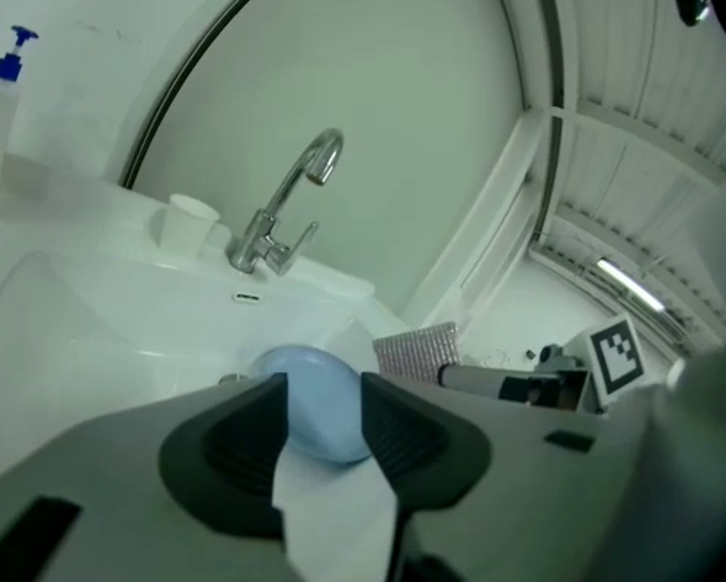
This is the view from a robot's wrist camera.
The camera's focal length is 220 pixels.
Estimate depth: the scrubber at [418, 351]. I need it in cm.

Approx. 22.0 cm

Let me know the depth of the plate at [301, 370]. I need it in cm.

Approx. 41.9 cm

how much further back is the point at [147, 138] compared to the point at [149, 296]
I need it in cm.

Approx. 3.3 cm

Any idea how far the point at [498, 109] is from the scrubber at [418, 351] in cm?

Approx. 155.1 cm

